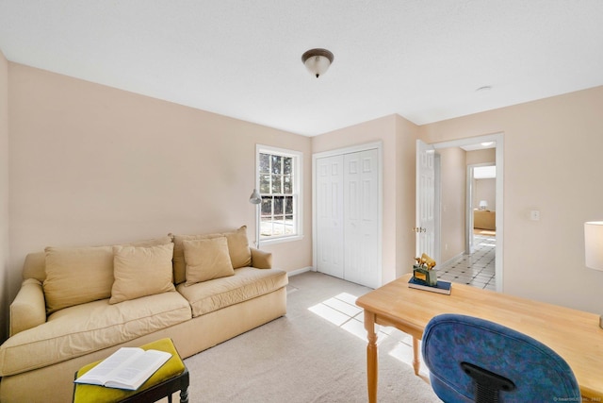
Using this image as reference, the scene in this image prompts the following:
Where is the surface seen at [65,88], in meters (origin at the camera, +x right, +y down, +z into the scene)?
(-2.29, -1.10, 2.30)

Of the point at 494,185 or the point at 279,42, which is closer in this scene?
the point at 279,42

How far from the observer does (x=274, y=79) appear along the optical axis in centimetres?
235

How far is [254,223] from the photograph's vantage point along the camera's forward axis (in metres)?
3.70

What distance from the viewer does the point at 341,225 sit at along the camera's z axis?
4.06 metres

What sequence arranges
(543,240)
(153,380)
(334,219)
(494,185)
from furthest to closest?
1. (494,185)
2. (334,219)
3. (543,240)
4. (153,380)

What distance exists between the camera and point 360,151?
12.3 ft

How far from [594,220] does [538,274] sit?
0.78 metres

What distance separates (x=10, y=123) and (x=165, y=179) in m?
1.27

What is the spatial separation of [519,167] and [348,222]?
230 cm

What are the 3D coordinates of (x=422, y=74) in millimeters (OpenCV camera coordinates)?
(1154, -1213, 2260)

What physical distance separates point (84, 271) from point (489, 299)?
3076 millimetres

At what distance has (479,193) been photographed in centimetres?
1086

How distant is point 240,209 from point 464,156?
17.2ft

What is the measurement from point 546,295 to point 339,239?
2603 mm

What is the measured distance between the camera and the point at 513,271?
116 inches

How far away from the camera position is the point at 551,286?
8.91 ft

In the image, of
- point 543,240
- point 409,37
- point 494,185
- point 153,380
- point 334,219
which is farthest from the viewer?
point 494,185

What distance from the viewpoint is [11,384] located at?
54.8 inches

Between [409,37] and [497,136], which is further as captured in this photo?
[497,136]

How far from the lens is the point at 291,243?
14.0 ft

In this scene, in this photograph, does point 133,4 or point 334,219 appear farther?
point 334,219

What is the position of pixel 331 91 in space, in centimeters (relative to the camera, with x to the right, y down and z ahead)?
(33, -122, 262)
